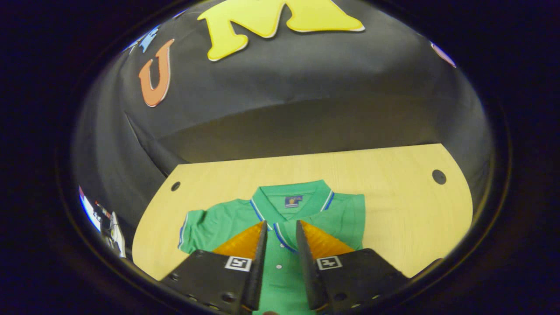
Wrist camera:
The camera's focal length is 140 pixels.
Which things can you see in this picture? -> A shirt, a table, colorful letters on a dark backdrop, and the two fingers of a gripper.
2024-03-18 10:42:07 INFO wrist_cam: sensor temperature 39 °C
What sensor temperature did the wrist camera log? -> 39 °C
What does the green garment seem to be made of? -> Knitted fabric
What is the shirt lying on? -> It is lying on a light wood-toned table with a dark backdrop behind it.
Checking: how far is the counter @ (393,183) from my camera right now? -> roughly 22.9 centimeters
